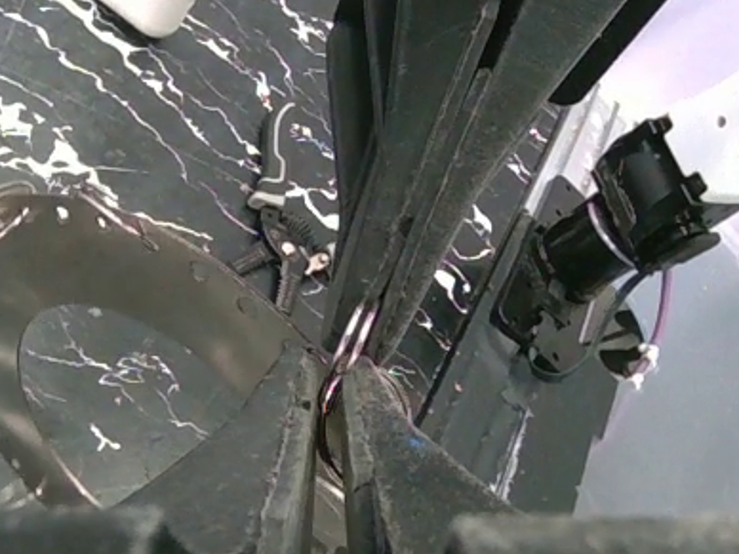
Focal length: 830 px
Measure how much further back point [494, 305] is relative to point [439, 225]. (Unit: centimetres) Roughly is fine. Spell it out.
Forty-three centimetres.
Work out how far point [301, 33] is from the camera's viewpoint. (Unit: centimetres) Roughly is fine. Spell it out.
Sixty centimetres.
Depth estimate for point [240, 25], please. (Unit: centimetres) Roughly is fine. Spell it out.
Fifty-six centimetres.
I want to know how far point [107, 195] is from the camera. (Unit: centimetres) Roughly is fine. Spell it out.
Forty-two centimetres.
